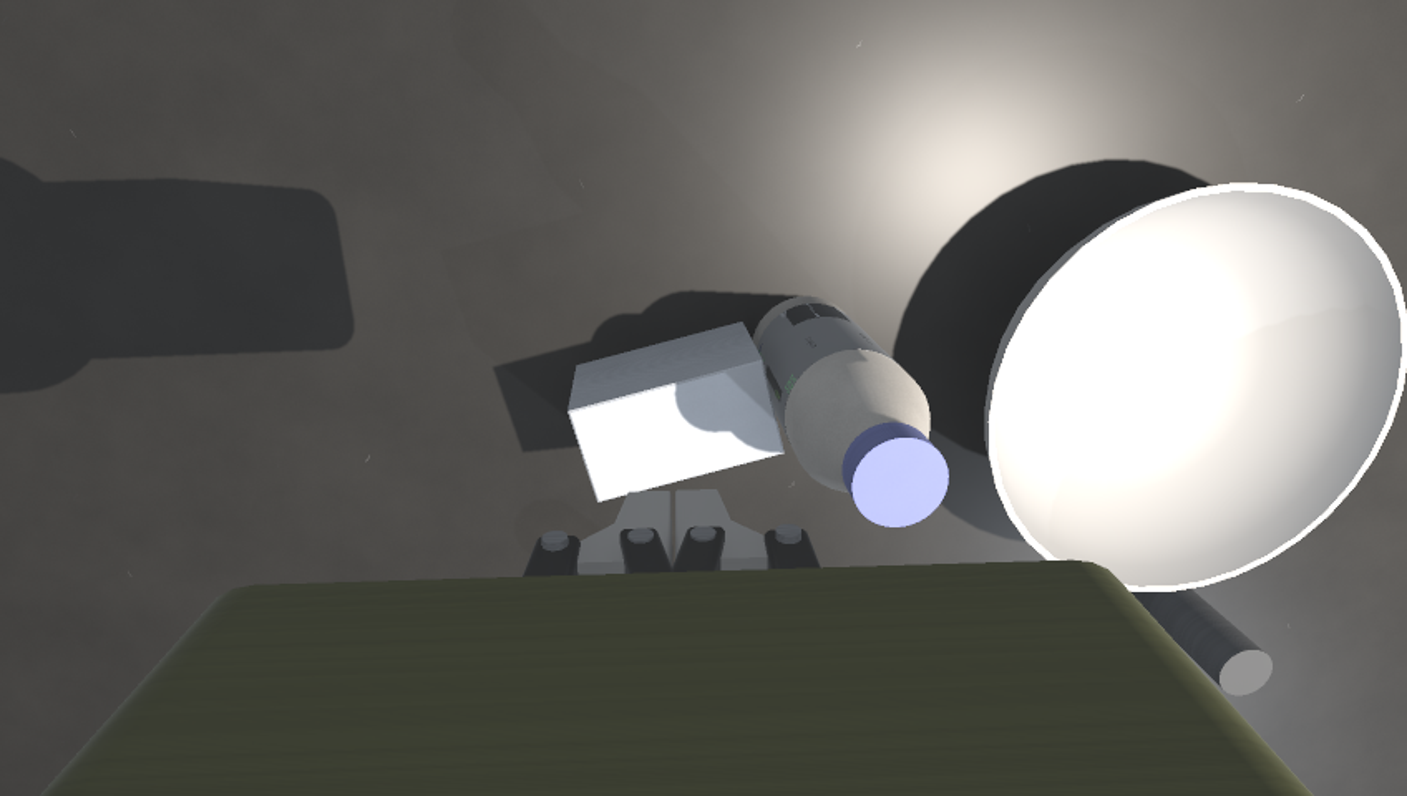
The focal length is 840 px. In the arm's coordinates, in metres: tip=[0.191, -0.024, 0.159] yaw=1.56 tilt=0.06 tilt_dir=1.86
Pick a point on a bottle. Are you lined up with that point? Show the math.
Bottle: pixel (851, 412)
Going straight down, the gripper lands at: (648, 295)
Error right in the image ≈ 0.062 m
Error up in the image ≈ -0.014 m
Image right, in the arm's axes = (cos(yaw), sin(yaw)) = (cos(1.56), sin(1.56)) = (0.011, 1.000)
Image up, in the arm's axes = (-sin(yaw), cos(yaw)) = (-1.000, 0.011)
Move = error right × image right + error up × image up = 0.062 × (0.011, 1.000) + (-0.014) × (-1.000, 0.011) = (0.015, 0.062) m
New position = tip + move = (0.191, -0.024) + (0.015, 0.062) = (0.206, 0.038) m
Length of the move = √(0.015² + 0.062²) = 0.064 m
Lined up (within 0.02 m)? 0.064 ≥ 0.02, so no
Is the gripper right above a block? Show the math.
Block: pixel (672, 412)
Going straight down, the gripper lands at: (648, 295)
Error right in the image ≈ 0.006 m
Error up in the image ≈ -0.034 m
Image right, in the arm's axes = (cos(yaw), sin(yaw)) = (cos(1.56), sin(1.56)) = (0.011, 1.000)
Image up, in the arm's axes = (-sin(yaw), cos(yaw)) = (-1.000, 0.011)
Move = error right × image right + error up × image up = 0.006 × (0.011, 1.000) + (-0.034) × (-1.000, 0.011) = (0.034, 0.006) m
New position = tip + move = (0.191, -0.024) + (0.034, 0.006) = (0.225, -0.018) m
Length of the move = √(0.034² + 0.006²) = 0.035 m
Lined up (within 0.02 m)? 0.035 ≥ 0.02, so no
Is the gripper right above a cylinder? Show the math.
Cylinder: pixel (1210, 639)
Going straight down, the gripper lands at: (648, 295)
Error right in the image ≈ 0.260 m
Error up in the image ≈ -0.164 m
Image right, in the arm's axes = (cos(yaw), sin(yaw)) = (cos(1.56), sin(1.56)) = (0.011, 1.000)
Image up, in the arm's axes = (-sin(yaw), cos(yaw)) = (-1.000, 0.011)
Move = error right × image right + error up × image up = 0.260 × (0.011, 1.000) + (-0.164) × (-1.000, 0.011) = (0.167, 0.258) m
New position = tip + move = (0.191, -0.024) + (0.167, 0.258) = (0.358, 0.234) m
Length of the move = √(0.167² + 0.258²) = 0.307 m
Lined up (within 0.02 m)? 0.307 ≥ 0.02, so no
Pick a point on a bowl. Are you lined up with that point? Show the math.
Bowl: pixel (1197, 385)
Going straight down, the gripper lands at: (648, 295)
Error right in the image ≈ 0.268 m
Error up in the image ≈ -0.055 m
Image right, in the arm's axes = (cos(yaw), sin(yaw)) = (cos(1.56), sin(1.56)) = (0.011, 1.000)
Image up, in the arm's axes = (-sin(yaw), cos(yaw)) = (-1.000, 0.011)
Move = error right × image right + error up × image up = 0.268 × (0.011, 1.000) + (-0.055) × (-1.000, 0.011) = (0.058, 0.267) m
New position = tip + move = (0.191, -0.024) + (0.058, 0.267) = (0.249, 0.243) m
Length of the move = √(0.058² + 0.267²) = 0.273 m
Lined up (within 0.02 m)? 0.273 ≥ 0.02, so no
